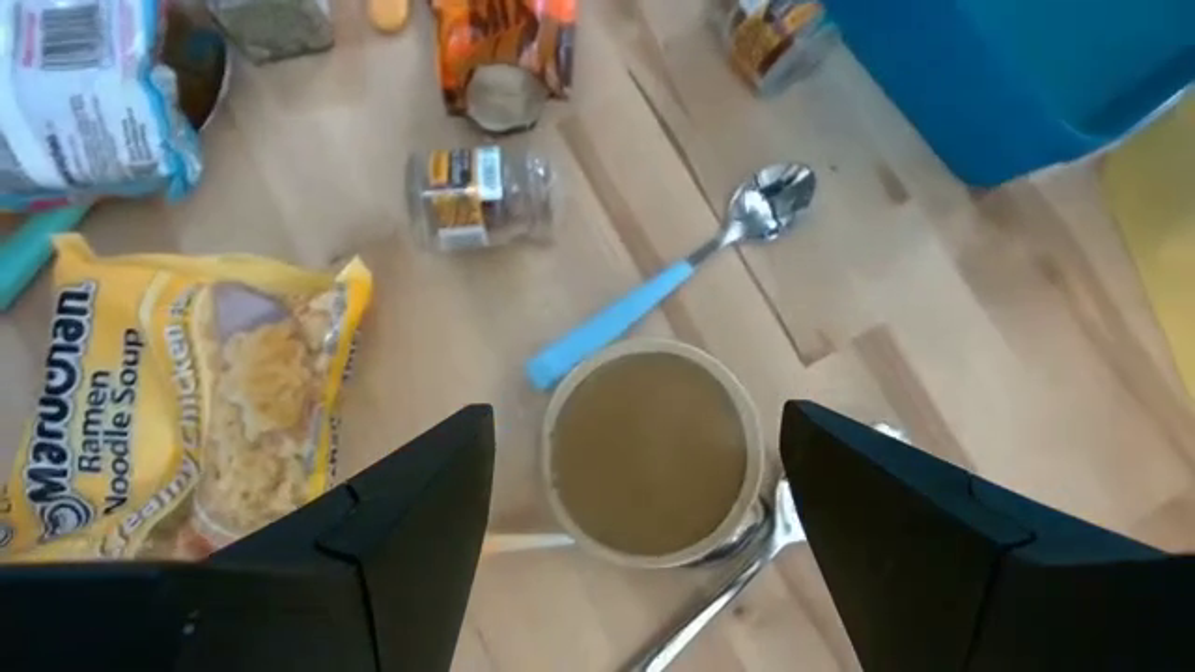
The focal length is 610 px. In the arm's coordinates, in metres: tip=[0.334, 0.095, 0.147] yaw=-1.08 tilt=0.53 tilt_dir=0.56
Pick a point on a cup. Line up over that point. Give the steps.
Cup: at (652, 450)
Where the gripper would land: (643, 436)
Gap right in the picture: about 0.002 m
Gap up in the picture: about -0.003 m
Picture right, in the arm's axes = (cos(yaw), sin(yaw)) = (cos(-1.08), sin(-1.08)) = (0.471, -0.882)
Picture up, in the arm's axes = (-sin(yaw), cos(yaw)) = (0.882, 0.471)
Move = gap right * picture right + gap up * picture up = 0.002 * (0.471, -0.882) + (-0.003) * (0.882, 0.471) = (-0.002, -0.003) m
Goal = tip + move = (0.334, 0.095) + (-0.002, -0.003) = (0.332, 0.092) m
Length of the move = sqrt((-0.002)^2 + (-0.003)^2) = 0.004 m
Lined up before moving (within 0.02 m)? 0.004 < 0.02, so yes
